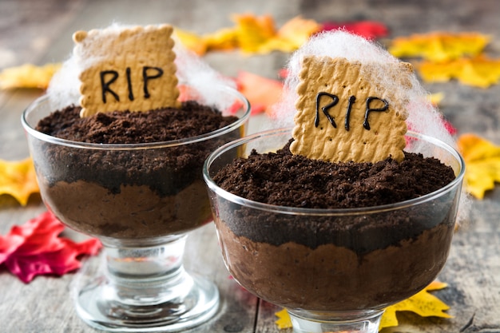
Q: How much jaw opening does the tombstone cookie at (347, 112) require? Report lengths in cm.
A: Around 5.2 cm, I'd say.
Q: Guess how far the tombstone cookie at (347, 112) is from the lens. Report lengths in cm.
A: 51.3 cm from the camera.
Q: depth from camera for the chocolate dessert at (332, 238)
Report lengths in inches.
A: 17.8 in from the camera.
